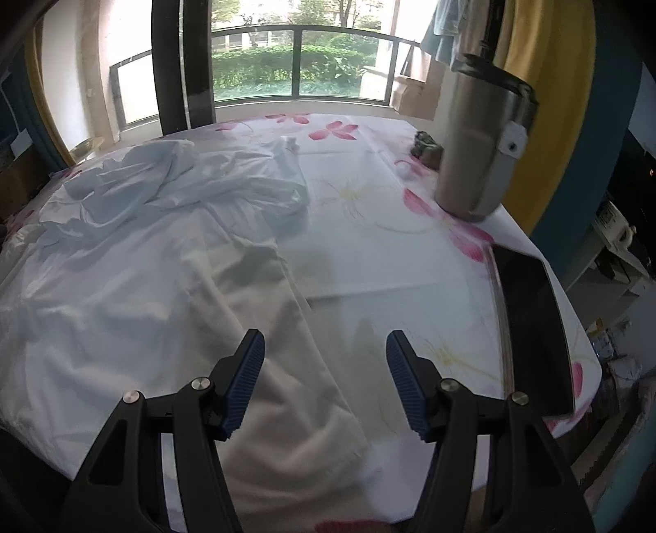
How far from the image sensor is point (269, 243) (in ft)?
0.642

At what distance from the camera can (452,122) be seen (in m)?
0.188

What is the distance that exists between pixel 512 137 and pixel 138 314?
12.75 inches

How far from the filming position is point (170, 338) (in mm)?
140

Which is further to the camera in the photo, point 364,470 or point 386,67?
point 386,67

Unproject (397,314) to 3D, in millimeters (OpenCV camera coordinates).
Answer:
(47, 28, 161)

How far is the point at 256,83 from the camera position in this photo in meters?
1.449

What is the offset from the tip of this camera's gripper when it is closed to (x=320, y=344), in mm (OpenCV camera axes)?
(-5, 6, 17)

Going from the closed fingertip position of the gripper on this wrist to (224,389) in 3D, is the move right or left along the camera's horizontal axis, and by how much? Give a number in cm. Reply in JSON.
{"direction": "left", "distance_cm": 3.5}

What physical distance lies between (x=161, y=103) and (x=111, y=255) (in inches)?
17.82

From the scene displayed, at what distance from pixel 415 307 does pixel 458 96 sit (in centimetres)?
19.5

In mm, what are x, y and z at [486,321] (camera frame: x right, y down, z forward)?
(118, 36, 157)

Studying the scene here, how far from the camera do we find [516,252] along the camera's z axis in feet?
0.644

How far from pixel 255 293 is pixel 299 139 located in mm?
300

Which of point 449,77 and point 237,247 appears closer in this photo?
point 237,247

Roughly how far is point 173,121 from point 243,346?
1.983ft

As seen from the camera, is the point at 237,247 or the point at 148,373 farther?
the point at 237,247

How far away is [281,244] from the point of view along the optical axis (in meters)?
0.198

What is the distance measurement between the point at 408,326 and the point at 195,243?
18.2cm

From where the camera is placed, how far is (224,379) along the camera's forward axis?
77mm

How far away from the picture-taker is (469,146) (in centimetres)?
18.1

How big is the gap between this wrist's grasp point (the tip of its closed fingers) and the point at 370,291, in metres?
0.057

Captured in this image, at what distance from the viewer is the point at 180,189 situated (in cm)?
24.2

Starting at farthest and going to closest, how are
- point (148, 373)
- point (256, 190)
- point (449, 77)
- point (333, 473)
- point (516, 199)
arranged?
point (449, 77)
point (516, 199)
point (256, 190)
point (148, 373)
point (333, 473)

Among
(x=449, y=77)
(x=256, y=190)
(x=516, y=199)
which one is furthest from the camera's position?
(x=449, y=77)

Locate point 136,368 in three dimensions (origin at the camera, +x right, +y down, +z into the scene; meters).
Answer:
(-0.125, 0.063, 0.123)

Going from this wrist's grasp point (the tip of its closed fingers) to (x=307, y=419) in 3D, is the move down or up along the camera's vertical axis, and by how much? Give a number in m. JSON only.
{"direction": "down", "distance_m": 0.040}
